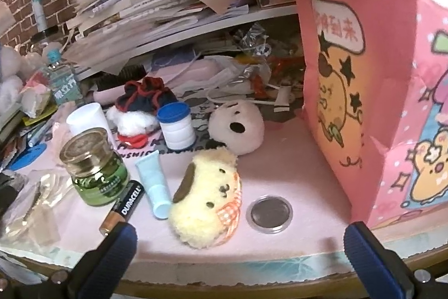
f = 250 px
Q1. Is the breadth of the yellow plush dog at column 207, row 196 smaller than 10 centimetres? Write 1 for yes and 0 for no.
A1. 1

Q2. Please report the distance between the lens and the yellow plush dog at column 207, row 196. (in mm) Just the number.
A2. 141

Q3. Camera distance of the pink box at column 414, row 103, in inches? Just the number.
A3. 2.9

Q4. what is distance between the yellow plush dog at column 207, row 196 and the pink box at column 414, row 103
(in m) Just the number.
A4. 0.116

